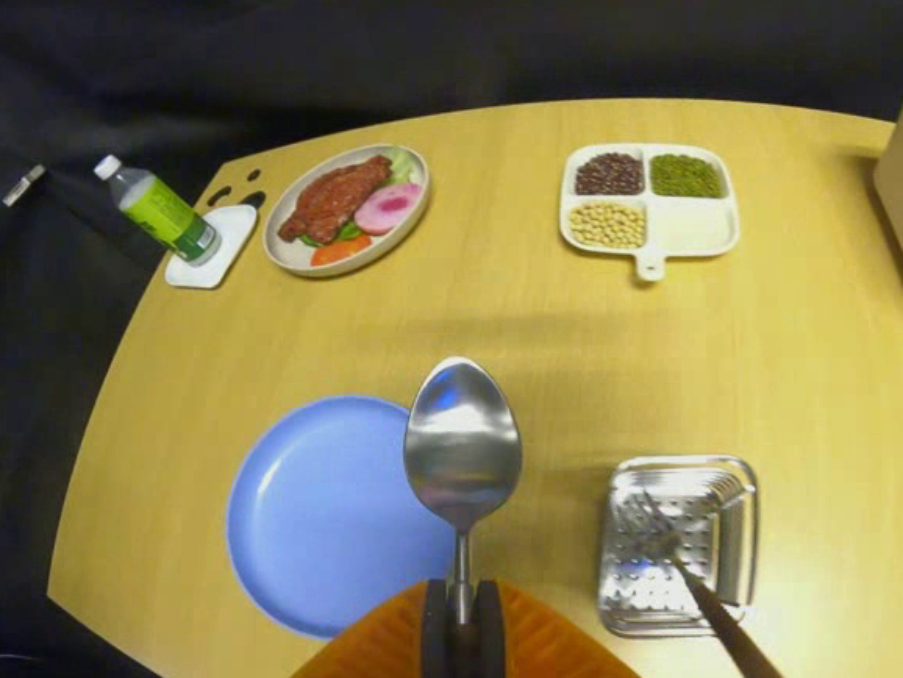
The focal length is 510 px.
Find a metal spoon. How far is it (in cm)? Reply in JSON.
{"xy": [460, 446], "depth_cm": 15.3}
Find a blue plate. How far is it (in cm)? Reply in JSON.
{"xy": [335, 536], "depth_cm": 36.7}
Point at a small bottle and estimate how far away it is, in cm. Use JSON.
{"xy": [147, 200], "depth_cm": 47.7}
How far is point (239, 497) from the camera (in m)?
0.385
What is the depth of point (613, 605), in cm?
27.5
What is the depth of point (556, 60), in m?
0.497
